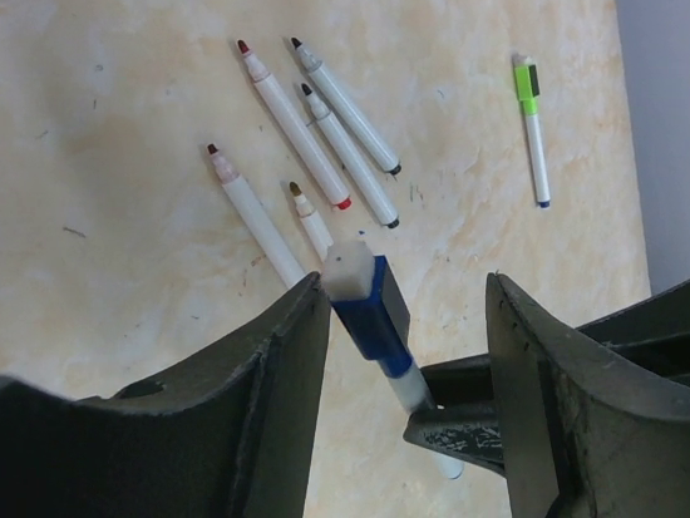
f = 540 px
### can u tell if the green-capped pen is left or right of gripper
right

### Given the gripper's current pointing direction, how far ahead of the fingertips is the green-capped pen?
about 225 mm

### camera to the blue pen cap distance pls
about 119 mm

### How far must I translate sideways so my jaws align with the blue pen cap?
left by 8 mm

